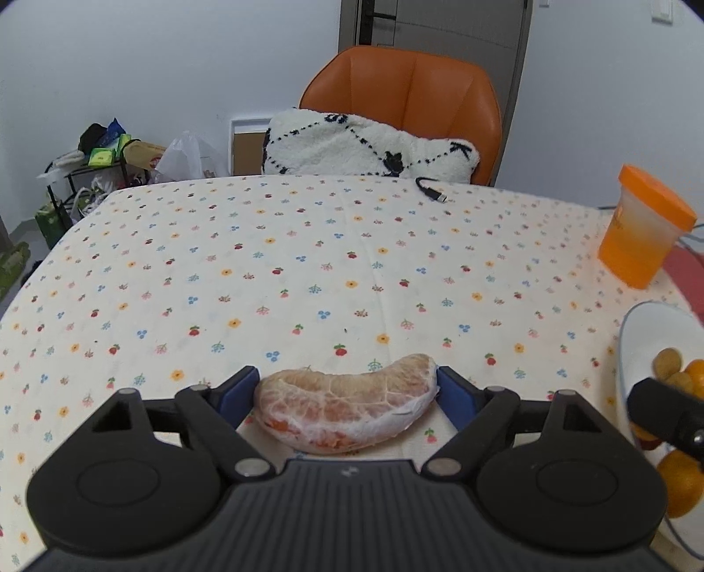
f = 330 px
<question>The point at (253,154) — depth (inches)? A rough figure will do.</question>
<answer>53 in</answer>
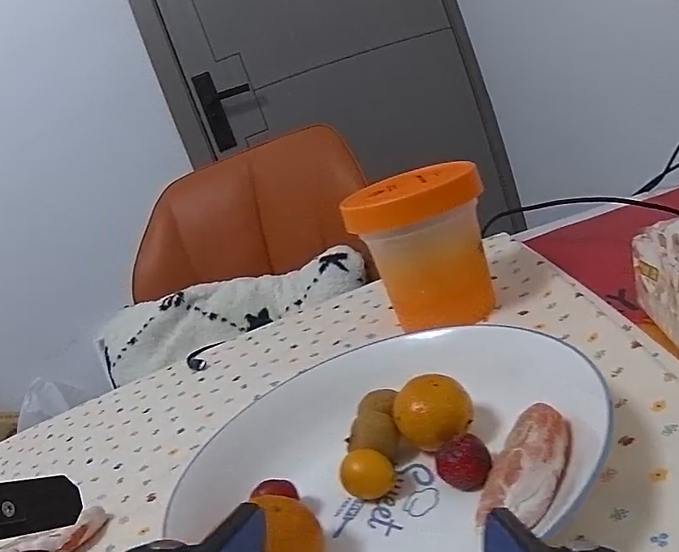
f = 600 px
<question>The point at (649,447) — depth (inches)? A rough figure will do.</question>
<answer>9 in</answer>
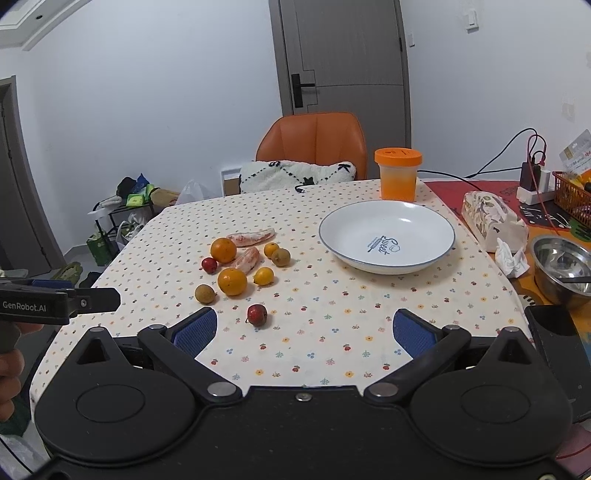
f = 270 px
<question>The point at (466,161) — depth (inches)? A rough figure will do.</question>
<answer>45 in</answer>
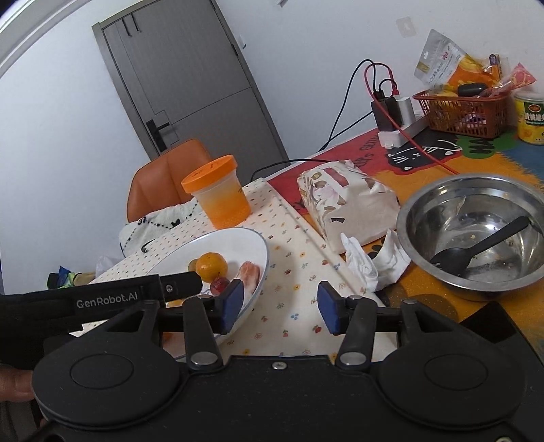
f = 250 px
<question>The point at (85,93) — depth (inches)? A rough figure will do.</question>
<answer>47 in</answer>
